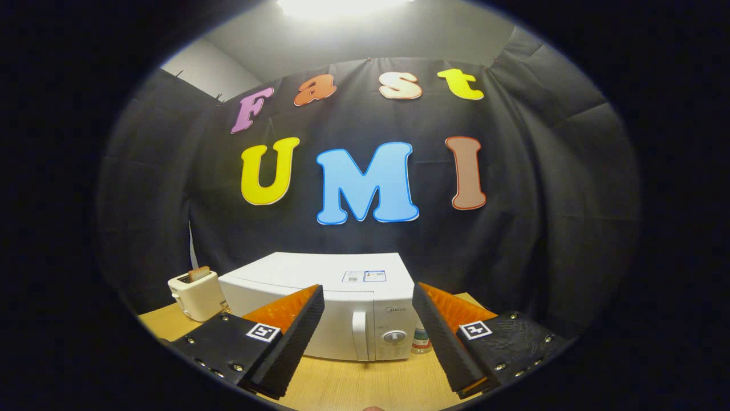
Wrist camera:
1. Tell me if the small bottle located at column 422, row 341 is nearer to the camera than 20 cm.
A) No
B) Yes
A
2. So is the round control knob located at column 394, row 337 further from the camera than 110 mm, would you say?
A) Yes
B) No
A
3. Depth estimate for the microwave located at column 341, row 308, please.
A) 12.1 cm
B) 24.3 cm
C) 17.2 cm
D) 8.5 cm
B
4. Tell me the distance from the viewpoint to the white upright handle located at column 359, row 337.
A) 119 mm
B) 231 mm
B
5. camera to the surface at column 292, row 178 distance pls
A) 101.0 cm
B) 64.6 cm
B
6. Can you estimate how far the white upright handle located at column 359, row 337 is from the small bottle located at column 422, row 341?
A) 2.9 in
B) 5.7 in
B
